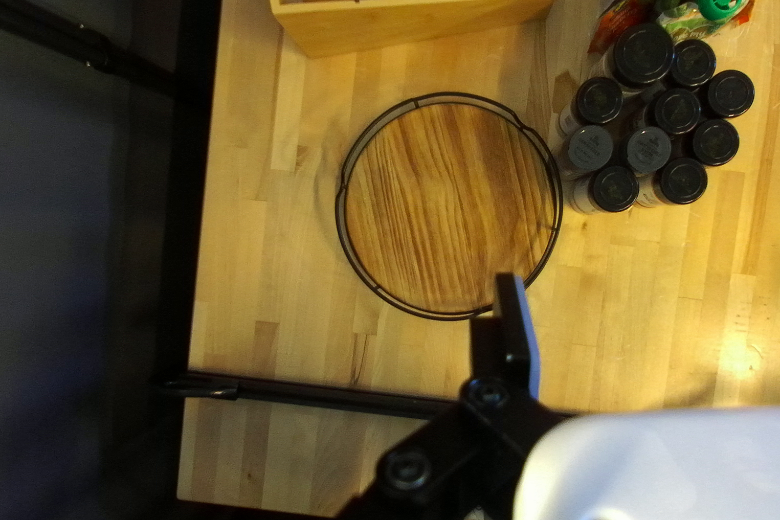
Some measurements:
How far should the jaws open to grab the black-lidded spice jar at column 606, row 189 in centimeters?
3.9

